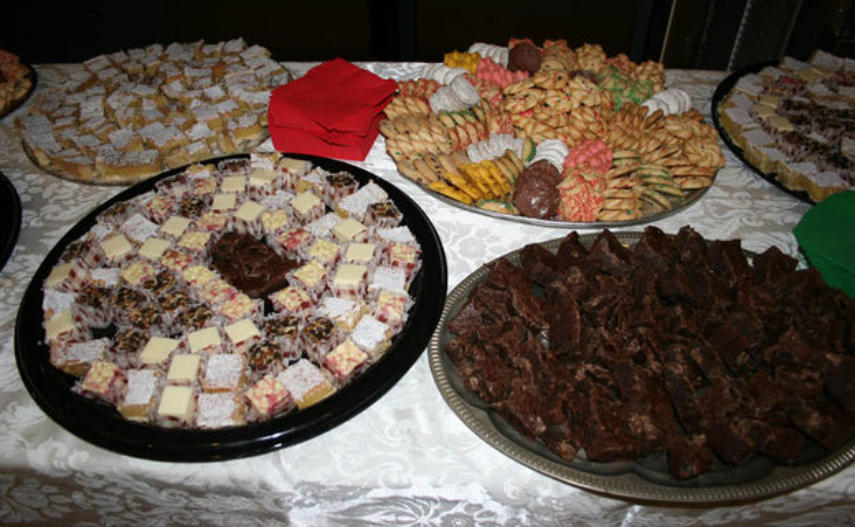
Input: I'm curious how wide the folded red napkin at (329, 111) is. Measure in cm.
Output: It's about 12.3 centimeters across.
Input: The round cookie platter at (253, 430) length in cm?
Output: 35.7 centimeters or so.
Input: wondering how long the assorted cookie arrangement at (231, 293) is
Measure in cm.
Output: Probably 37.2 centimeters.
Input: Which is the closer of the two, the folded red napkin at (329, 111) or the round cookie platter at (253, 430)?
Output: The round cookie platter is closer.
